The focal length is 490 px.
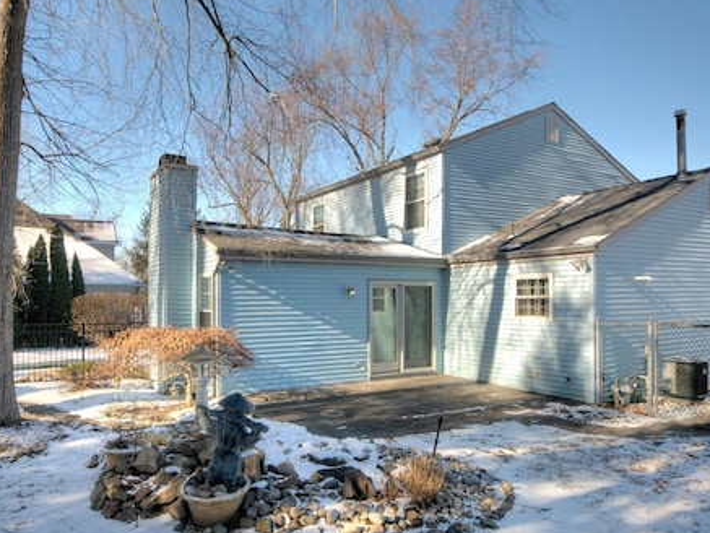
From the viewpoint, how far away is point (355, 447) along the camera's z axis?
5.20 metres

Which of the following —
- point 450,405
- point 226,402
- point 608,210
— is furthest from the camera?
point 608,210

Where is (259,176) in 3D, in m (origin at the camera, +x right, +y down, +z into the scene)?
(-3.72, -3.44, 18.60)

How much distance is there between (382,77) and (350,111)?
2767 millimetres

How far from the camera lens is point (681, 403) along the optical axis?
914 cm

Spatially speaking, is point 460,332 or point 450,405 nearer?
point 450,405

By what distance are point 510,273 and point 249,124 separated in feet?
20.4

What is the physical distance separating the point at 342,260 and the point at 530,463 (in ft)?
18.5

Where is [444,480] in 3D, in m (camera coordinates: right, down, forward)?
(0.80, 1.96, 4.55)

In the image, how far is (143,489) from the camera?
3.98m

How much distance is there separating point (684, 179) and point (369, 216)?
715 centimetres

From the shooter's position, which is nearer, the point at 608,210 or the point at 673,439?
the point at 673,439

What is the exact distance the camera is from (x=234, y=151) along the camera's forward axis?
8.80 metres

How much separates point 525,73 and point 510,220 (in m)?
6.91

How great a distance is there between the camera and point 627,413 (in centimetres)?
847

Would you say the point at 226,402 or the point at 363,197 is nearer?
the point at 226,402

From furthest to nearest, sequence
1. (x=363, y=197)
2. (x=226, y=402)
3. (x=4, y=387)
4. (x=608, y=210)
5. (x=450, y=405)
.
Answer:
(x=363, y=197) > (x=608, y=210) > (x=450, y=405) > (x=4, y=387) > (x=226, y=402)

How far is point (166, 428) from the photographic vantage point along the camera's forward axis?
5.69 m

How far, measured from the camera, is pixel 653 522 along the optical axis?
14.0 feet

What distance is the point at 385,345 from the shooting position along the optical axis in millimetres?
11180

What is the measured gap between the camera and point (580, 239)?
9608mm

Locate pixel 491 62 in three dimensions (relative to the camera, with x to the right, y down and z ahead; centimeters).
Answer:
(562, -853, 2151)

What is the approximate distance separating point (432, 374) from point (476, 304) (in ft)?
6.41
